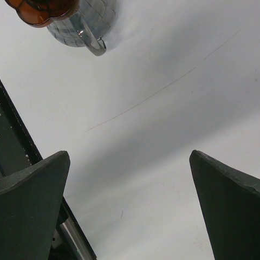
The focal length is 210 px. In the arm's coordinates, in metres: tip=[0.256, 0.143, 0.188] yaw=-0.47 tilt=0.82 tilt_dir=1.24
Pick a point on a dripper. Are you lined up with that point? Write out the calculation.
Dripper: at (39, 11)
Where the gripper would land if lowered straight down: (147, 133)
Gap right in the image ≈ -0.094 m
Gap up in the image ≈ 0.128 m
Image right, in the arm's axes = (cos(yaw), sin(yaw)) = (cos(-0.47), sin(-0.47)) = (0.892, -0.453)
Image up, in the arm's axes = (-sin(yaw), cos(yaw)) = (0.453, 0.892)
Move = gap right · image right + gap up · image up = -0.094 · (0.892, -0.453) + 0.128 · (0.453, 0.892) = (-0.026, 0.157) m
Goal = tip + move = (0.256, 0.143) + (-0.026, 0.157) = (0.230, 0.300) m
Distance to move = √((-0.026)² + 0.157²) = 0.159 m
Lined up (within 0.02 m)? 0.159 ≥ 0.02, so no
